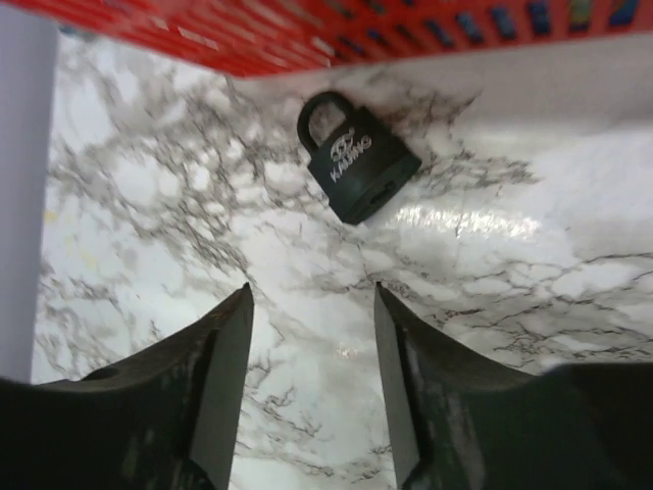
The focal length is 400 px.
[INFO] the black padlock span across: 5.1 cm
